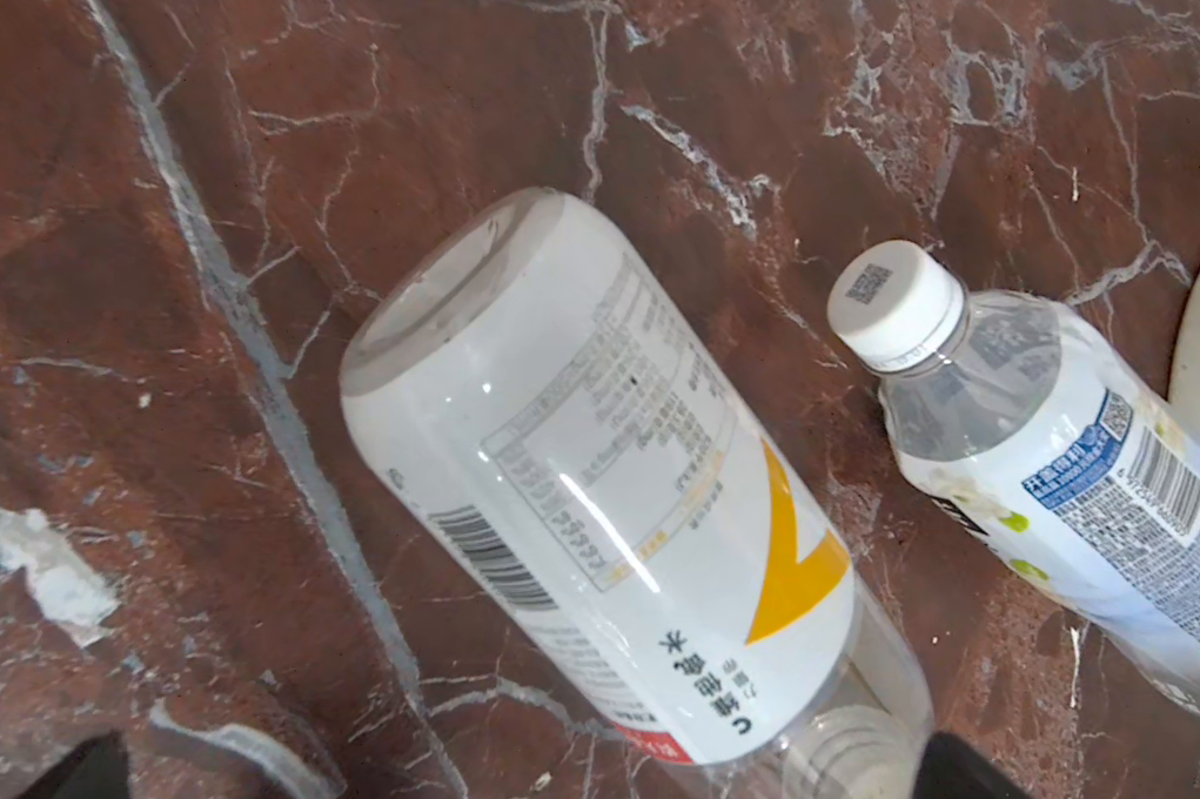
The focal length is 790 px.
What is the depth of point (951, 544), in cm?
26.9
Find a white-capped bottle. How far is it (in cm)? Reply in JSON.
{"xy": [549, 417], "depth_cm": 13.3}
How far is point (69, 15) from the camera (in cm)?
16.5
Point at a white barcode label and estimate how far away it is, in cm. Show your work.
Pixel: (463, 525)
Endpoints: (450, 511), (536, 610)
Size in pixels = √((536 - 450)² + (610 - 511)²) = 131 px
True size ≈ 2.5 cm
Distance = focal length · true size / size in pixels = 790 · 2.5 / 131 = 15.1 cm
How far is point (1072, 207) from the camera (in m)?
0.302
